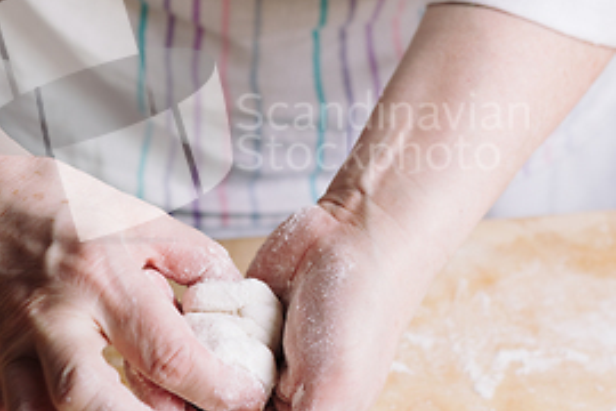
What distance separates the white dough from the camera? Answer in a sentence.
Its depth is about 583 mm.
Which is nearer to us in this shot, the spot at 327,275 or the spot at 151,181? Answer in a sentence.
The spot at 327,275 is closest.
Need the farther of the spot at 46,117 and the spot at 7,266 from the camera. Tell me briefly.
Looks like the spot at 46,117.
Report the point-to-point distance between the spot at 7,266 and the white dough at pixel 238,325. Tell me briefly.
Best guess: 103 mm.
